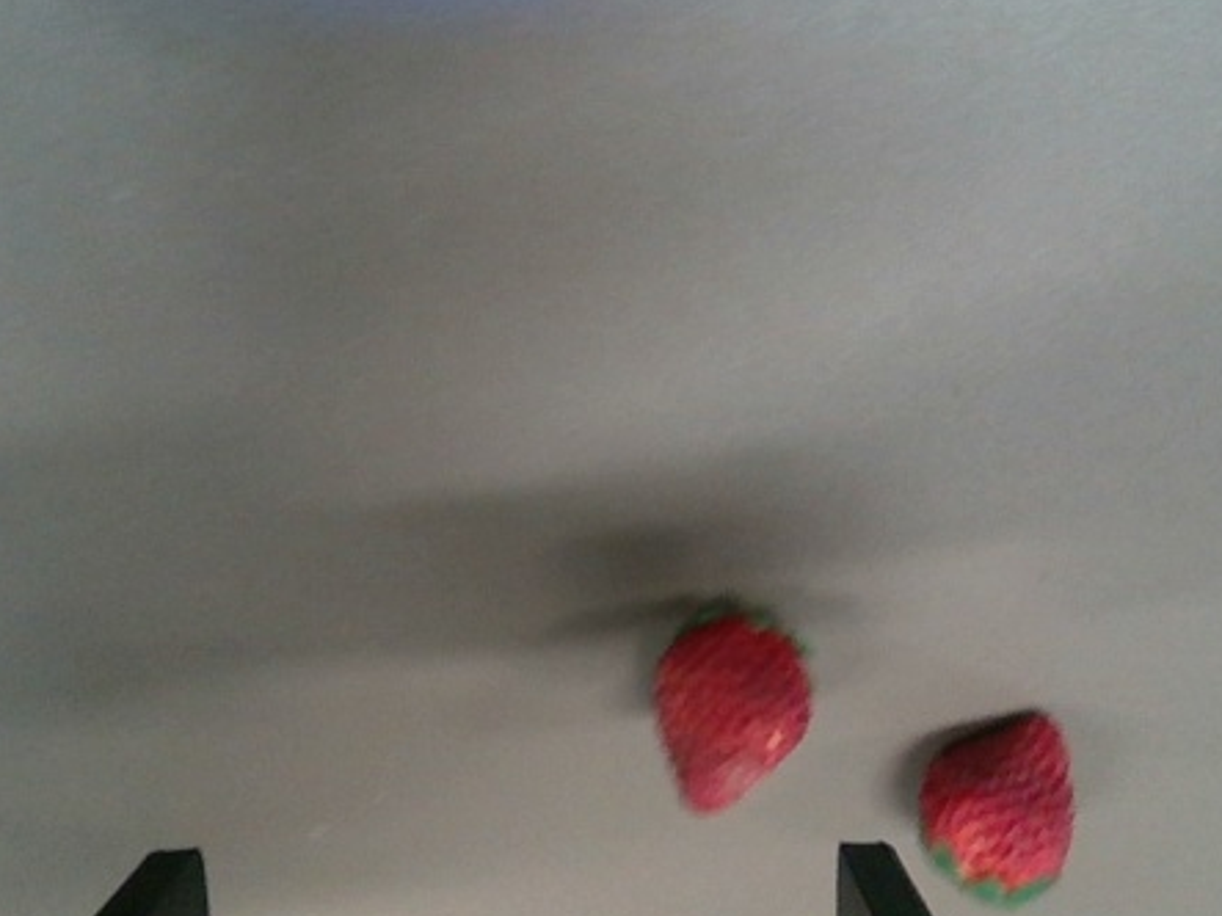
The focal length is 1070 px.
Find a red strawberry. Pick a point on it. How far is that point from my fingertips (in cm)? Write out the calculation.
Where the fingertips would meet: pixel (524, 862), depth ≈ 16.4 cm
Red strawberry: pixel (732, 677), depth ≈ 19.7 cm
Ahead = object depth - fingertip depth = 19.7 - 16.4 = 3.3 cm
Right of the fingertips ≈ 3.6 cm
Down from the fingertips ≈ -2.2 cm
Total distance = sqrt(ahead^2 + right^2 + down^2) = sqrt(3.3^2 + 3.6^2 + (-2.2)^2) = 5.4 cm
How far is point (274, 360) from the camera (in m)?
0.183
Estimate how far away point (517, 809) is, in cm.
23.9
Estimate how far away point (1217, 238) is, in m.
0.173
